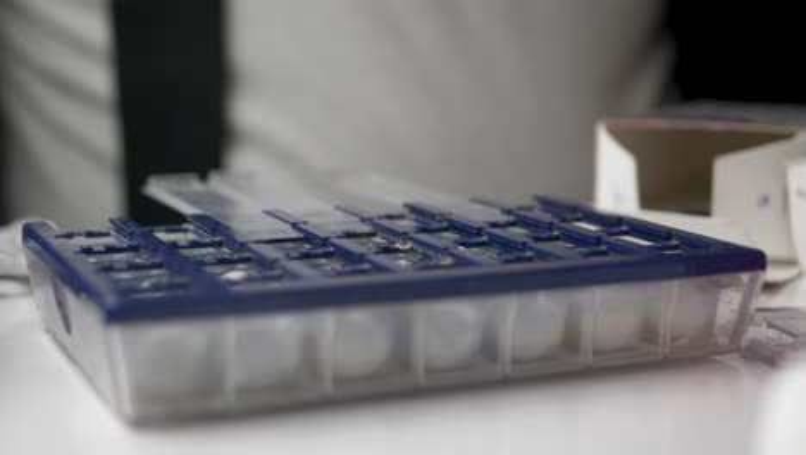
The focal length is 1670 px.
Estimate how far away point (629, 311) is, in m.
0.513
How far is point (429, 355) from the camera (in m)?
0.496
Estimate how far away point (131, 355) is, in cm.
46.2
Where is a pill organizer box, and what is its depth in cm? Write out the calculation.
Position in the image: (374, 299)
Edge pixels: (38, 309), (756, 288)
Apparent size = sqrt((756 - 38)**2 + (309 - 288)**2) = 718 px
Actual size ~ 21.5 cm
Distance from the camera = focal length * actual size / apparent size = 1670 * 21.5 / 718 = 50.0 cm
